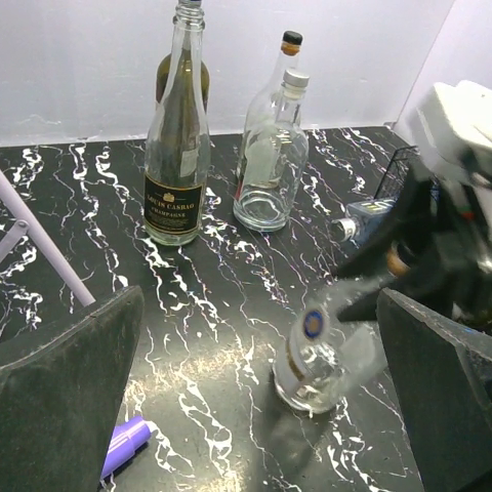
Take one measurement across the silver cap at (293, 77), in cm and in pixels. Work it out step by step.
Real size ≈ 3.1 cm
Edge pixels: (284, 74), (307, 82)
Size in the image = sqrt((307 - 284)^2 + (82 - 74)^2) = 24 px
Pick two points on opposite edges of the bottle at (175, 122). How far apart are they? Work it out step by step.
Real size ≈ 6.2 cm
Edge pixels: (152, 122), (206, 123)
Size in the image = sqrt((206 - 152)^2 + (123 - 122)^2) = 54 px
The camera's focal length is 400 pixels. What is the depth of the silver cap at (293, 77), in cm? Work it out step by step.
Distance = focal length * real size / size in the image = 400 * 3.1 / 24 = 51.7 cm
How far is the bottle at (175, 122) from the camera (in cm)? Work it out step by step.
Distance = focal length * real size / size in the image = 400 * 6.2 / 54 = 45.9 cm
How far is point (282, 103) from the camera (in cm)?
53.6
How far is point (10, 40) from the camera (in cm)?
57.7
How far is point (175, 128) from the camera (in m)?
0.46
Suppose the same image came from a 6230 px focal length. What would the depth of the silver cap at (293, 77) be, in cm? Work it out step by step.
Distance = focal length * real size / size in the image = 6230 * 3.1 / 24 = 804.7 cm
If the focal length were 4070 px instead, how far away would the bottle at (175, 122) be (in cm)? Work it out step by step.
Distance = focal length * real size / size in the image = 4070 * 6.2 / 54 = 467.3 cm
